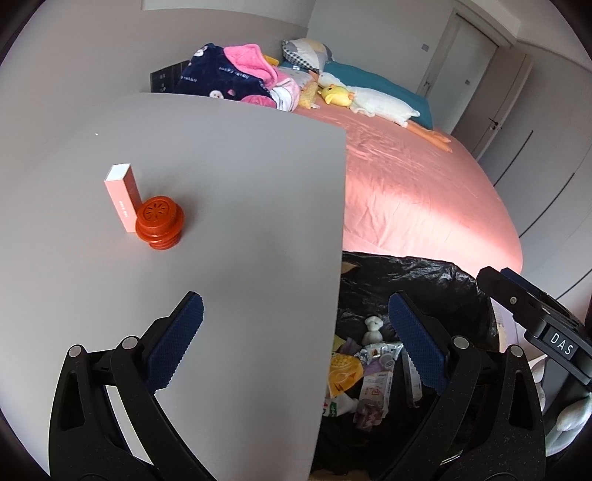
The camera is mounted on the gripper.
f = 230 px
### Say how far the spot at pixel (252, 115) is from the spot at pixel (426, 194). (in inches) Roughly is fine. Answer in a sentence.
I'd say 33 inches.

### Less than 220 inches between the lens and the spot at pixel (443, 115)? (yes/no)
yes

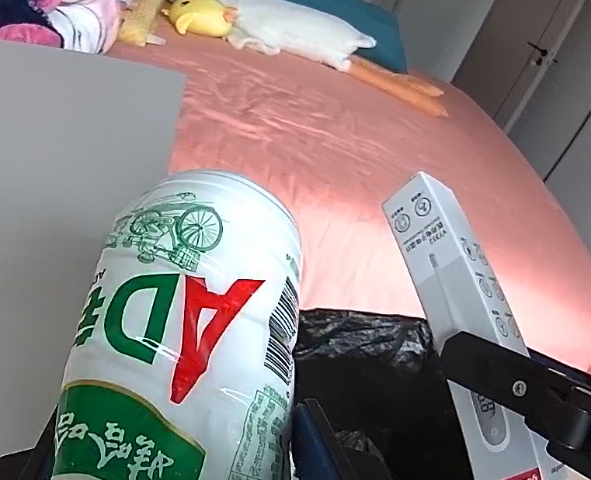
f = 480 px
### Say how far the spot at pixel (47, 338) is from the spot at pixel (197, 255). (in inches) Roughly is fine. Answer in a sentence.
I'd say 5 inches.

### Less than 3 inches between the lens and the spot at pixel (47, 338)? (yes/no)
no

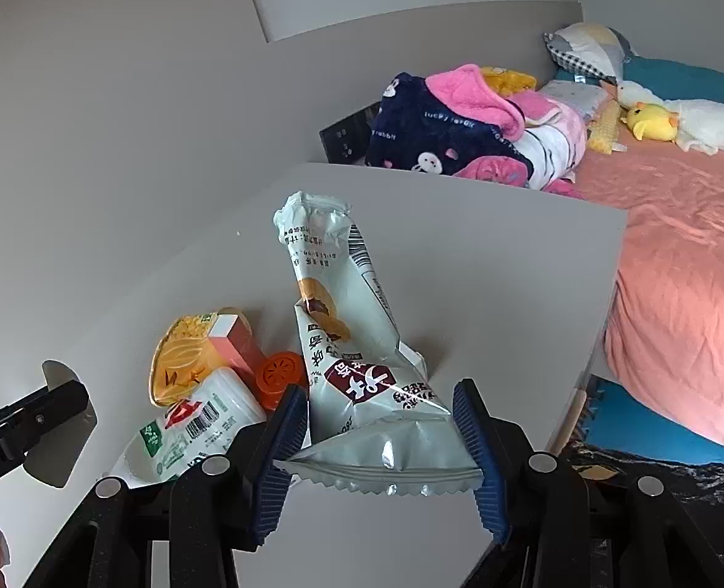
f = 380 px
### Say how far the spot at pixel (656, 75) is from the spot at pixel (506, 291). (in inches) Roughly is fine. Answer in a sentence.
I'd say 67 inches.

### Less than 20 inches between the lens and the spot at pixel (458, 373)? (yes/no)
yes

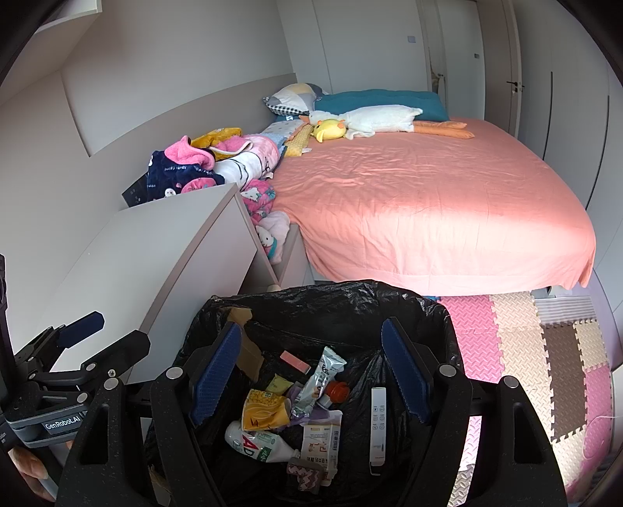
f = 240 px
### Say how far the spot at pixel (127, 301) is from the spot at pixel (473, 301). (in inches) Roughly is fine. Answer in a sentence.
I'd say 48 inches.

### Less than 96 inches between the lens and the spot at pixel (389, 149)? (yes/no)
yes

